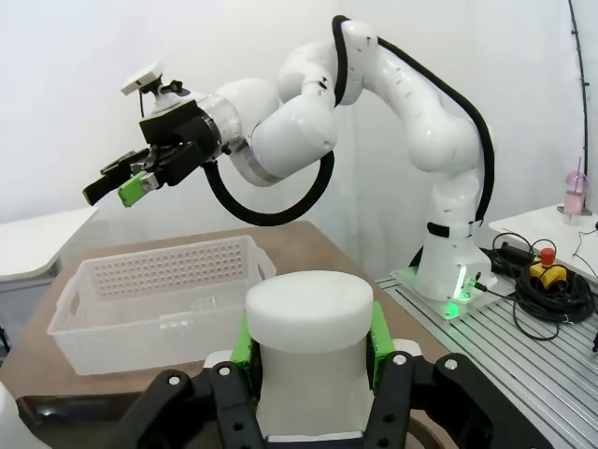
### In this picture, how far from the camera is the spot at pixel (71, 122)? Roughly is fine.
From the viewpoint of this photo, the spot at pixel (71, 122) is 107 cm away.

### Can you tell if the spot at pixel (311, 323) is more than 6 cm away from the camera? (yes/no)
Yes.

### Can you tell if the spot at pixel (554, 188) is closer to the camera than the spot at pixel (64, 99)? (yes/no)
No.

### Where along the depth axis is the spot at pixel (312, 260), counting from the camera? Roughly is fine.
The distance from the camera to the spot at pixel (312, 260) comes out to 63 cm.

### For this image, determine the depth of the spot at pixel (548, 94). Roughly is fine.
The distance between the lens and the spot at pixel (548, 94) is 155 cm.

